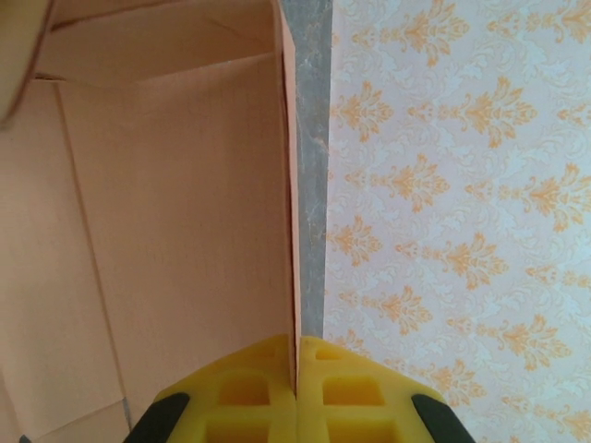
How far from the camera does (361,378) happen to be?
7.1cm

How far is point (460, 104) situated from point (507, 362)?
0.260 m

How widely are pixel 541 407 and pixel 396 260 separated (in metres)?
0.200

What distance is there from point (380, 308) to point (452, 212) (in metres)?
0.139

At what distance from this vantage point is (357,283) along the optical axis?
42.4 cm

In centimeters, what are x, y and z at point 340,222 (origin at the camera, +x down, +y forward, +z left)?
(0.5, 41.7, -4.7)

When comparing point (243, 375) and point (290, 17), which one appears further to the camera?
point (290, 17)

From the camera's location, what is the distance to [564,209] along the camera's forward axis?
31.1 centimetres

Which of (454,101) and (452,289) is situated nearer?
(454,101)

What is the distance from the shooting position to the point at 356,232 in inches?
16.14

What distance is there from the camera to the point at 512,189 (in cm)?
32.8

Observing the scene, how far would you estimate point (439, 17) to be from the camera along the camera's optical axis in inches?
12.78

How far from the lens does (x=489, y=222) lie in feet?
1.125

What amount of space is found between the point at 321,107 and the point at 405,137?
0.294 ft

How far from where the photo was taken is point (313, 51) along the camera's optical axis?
33.7 cm

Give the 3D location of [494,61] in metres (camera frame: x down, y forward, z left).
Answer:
(-0.137, 0.312, -0.170)
